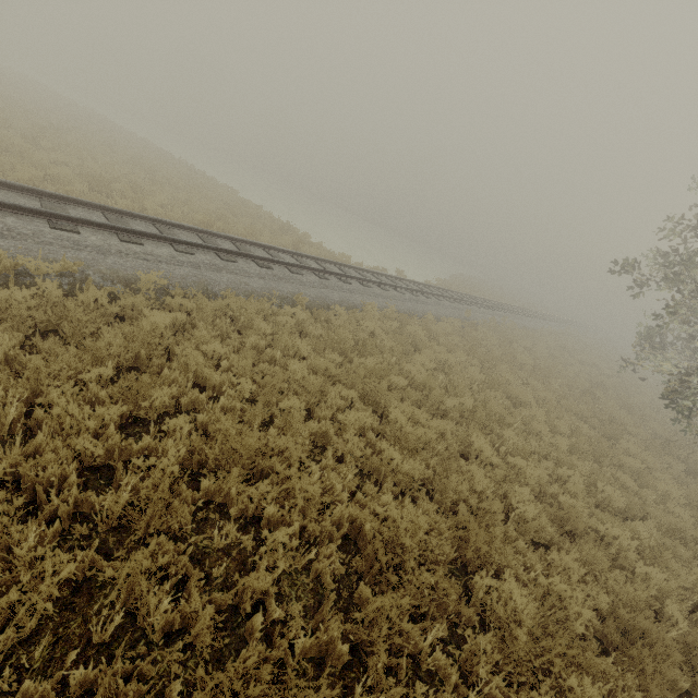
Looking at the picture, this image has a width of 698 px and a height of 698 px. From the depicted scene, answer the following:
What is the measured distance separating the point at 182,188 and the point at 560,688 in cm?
2129

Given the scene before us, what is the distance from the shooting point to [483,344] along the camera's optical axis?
50.2ft

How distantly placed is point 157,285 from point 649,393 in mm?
26918

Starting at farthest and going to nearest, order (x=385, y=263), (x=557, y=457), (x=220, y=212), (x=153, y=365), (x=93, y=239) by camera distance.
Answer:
(x=385, y=263), (x=220, y=212), (x=557, y=457), (x=93, y=239), (x=153, y=365)

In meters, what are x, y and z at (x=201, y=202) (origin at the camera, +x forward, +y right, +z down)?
(16.44, -6.96, -6.91)

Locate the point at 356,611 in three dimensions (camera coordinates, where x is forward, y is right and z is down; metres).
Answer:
(3.70, 0.08, 2.78)

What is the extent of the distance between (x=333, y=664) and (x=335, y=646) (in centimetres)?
24

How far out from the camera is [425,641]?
338 centimetres

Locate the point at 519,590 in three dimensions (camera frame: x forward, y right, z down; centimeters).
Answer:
(401, 196, 277)

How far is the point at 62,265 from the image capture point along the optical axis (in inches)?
245

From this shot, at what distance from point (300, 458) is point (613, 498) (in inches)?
269

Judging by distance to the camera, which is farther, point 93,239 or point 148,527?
point 93,239

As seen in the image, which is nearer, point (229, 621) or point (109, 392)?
point (229, 621)

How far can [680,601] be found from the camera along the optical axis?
18.0 ft

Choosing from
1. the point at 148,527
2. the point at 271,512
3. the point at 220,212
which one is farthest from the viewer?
the point at 220,212

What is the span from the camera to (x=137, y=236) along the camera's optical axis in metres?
8.55

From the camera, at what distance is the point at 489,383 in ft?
33.8

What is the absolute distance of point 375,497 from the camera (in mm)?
4941

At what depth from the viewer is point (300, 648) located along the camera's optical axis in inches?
118

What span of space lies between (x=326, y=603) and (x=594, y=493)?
6.93m

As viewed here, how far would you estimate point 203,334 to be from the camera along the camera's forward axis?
6512 millimetres

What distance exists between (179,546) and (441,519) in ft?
11.5

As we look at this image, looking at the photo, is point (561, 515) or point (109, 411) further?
point (561, 515)
